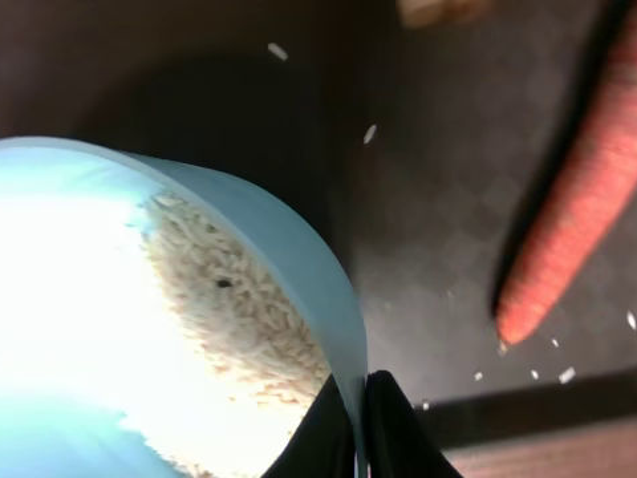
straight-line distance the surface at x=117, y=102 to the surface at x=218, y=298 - 70 mm.
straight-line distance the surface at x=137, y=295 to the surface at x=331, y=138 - 82 mm.
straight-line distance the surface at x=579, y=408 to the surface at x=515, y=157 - 97 mm.
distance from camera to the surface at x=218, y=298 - 143 mm.
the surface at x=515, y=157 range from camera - 144 mm.
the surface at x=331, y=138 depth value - 144 mm.
